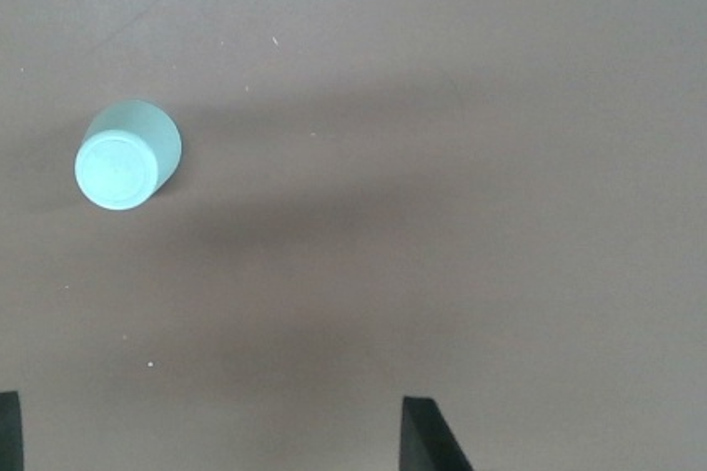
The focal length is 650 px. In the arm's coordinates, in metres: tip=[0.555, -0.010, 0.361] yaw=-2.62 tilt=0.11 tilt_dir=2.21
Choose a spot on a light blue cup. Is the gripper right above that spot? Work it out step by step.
Light blue cup: pixel (128, 157)
Where the gripper would land: (235, 149)
Error right in the image ≈ -0.071 m
Error up in the image ≈ 0.012 m
Image right, in the arm's axes = (cos(yaw), sin(yaw)) = (cos(-2.62), sin(-2.62)) = (-0.867, -0.498)
Image up, in the arm's axes = (-sin(yaw), cos(yaw)) = (0.498, -0.867)
Move = error right * image right + error up * image up = -0.071 * (-0.867, -0.498) + 0.012 * (0.498, -0.867) = (0.068, 0.025) m
Goal = tip + move = (0.555, -0.010) + (0.068, 0.025) = (0.623, 0.015) m
Length of the move = sqrt(0.068^2 + 0.025^2) = 0.072 m
Lined up (within 0.02 m)? 0.072 >= 0.02, so no
